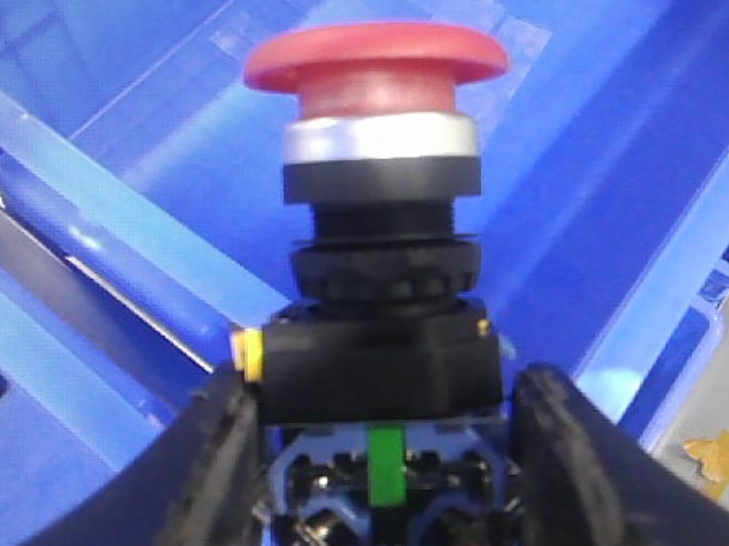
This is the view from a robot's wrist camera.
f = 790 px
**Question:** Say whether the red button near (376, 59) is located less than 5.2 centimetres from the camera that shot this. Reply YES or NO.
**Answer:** NO.

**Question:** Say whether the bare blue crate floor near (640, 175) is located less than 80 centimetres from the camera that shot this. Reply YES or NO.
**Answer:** YES.

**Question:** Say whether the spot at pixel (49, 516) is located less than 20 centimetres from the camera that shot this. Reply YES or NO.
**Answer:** NO.

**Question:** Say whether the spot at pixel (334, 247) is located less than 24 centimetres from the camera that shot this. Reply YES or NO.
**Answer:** YES.

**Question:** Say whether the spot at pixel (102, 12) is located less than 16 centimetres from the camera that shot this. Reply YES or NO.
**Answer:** NO.

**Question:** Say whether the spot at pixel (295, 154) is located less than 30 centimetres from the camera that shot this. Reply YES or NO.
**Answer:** YES.

